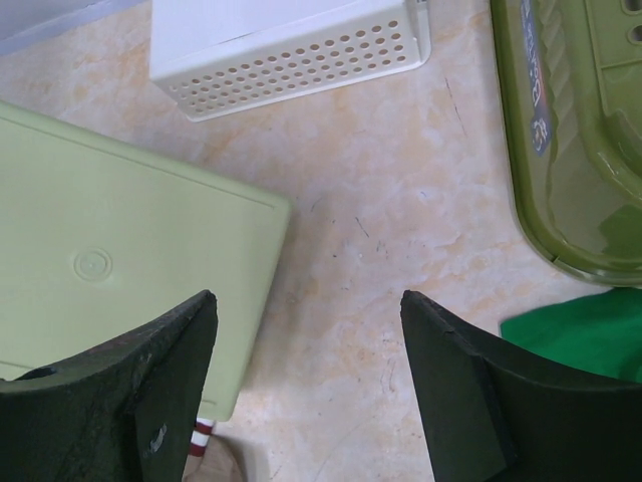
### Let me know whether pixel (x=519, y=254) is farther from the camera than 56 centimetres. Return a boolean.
false

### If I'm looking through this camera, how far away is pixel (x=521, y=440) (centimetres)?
about 6.6 centimetres

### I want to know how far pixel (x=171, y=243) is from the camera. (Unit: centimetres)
about 28.4 centimetres

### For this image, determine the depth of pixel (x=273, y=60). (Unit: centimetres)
about 38.3 centimetres

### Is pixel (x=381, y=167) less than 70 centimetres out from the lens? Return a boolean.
true

